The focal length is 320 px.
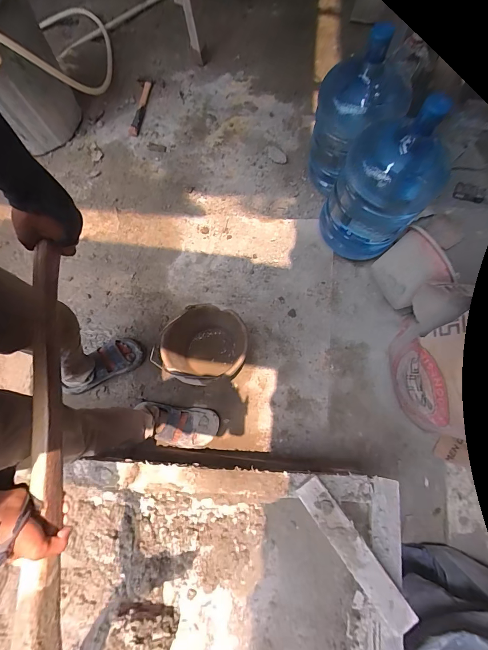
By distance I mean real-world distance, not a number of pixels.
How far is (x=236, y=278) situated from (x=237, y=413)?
1.545 ft

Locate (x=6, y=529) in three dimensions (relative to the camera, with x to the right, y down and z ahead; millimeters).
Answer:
(-280, 241, 380)

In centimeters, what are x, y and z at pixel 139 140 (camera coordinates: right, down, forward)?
(-44.9, -79.2, 138.4)

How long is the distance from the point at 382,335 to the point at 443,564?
2.069 feet

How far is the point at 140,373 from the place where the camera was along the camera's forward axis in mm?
1088

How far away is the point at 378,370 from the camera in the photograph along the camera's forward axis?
1070 millimetres

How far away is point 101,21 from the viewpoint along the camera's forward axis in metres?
1.590

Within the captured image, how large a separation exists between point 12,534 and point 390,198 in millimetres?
1018

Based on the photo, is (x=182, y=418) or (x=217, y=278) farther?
(x=217, y=278)

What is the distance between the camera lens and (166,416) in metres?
0.962

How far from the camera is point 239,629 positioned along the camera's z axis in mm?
831

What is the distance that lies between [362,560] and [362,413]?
0.544 meters

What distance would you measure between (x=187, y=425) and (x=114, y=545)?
334 mm

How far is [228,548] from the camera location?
2.762 feet

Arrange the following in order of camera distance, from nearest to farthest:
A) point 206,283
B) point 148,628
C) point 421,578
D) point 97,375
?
point 148,628
point 421,578
point 97,375
point 206,283

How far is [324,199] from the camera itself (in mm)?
1225

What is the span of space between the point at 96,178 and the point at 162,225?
38.3cm

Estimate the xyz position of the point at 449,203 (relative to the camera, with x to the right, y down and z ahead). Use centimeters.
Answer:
(79.4, -46.9, 124.8)

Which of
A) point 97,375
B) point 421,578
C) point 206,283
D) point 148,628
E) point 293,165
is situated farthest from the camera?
point 293,165

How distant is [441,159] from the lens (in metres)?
0.874

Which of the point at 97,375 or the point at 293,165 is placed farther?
the point at 293,165

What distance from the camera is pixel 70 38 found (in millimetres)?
1815

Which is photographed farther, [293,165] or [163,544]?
[293,165]
